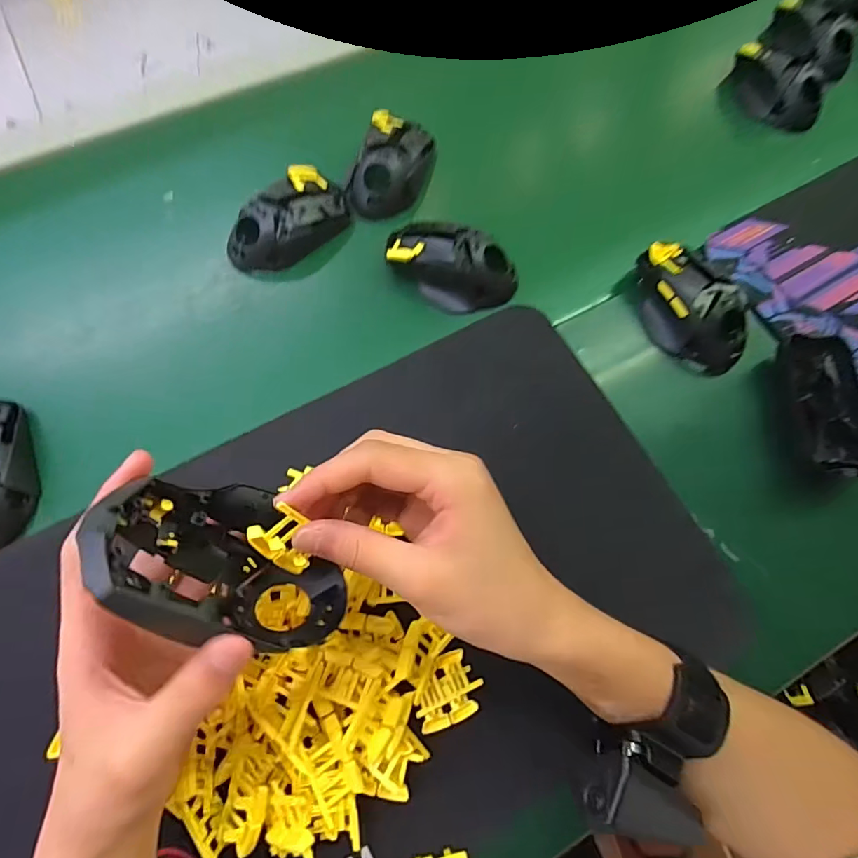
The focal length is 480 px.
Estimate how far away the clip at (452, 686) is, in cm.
29.6
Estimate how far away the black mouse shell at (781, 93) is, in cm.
49.0
